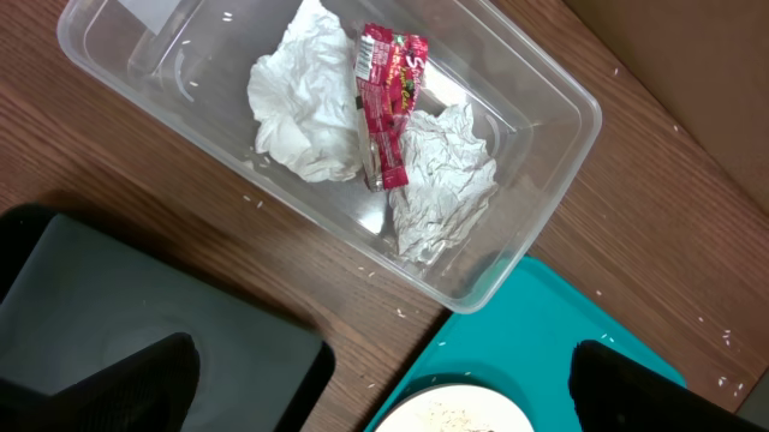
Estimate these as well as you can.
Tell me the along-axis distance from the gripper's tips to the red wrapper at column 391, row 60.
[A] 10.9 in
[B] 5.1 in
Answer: A
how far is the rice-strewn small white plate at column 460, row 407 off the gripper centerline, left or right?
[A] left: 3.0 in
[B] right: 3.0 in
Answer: B
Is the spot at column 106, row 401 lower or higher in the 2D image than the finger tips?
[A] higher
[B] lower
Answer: B
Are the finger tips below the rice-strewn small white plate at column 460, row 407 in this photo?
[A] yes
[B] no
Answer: B
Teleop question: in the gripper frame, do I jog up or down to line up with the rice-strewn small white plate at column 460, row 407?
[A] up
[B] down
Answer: B
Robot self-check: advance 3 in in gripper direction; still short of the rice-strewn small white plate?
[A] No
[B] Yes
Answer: B
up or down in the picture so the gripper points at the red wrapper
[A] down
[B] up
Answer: B
